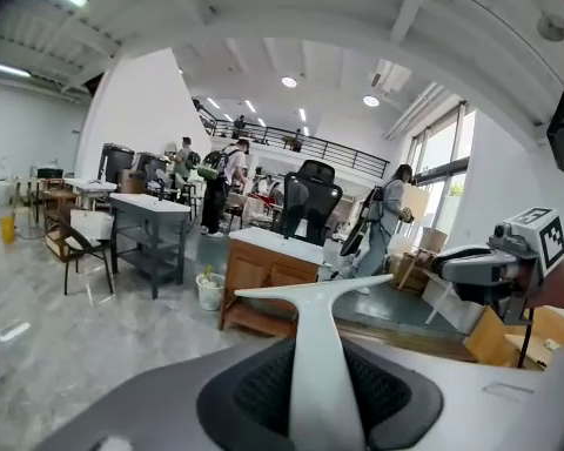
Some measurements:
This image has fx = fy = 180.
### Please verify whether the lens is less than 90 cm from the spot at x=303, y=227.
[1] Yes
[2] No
2

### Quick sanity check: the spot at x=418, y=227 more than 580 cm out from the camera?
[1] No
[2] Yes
1

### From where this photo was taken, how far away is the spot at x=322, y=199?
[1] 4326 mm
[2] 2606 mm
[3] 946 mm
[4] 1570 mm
4

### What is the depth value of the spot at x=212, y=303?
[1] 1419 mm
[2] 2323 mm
1

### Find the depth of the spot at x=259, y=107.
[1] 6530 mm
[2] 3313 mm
1

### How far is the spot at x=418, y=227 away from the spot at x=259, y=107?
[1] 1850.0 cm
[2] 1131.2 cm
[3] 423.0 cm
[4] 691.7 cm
4

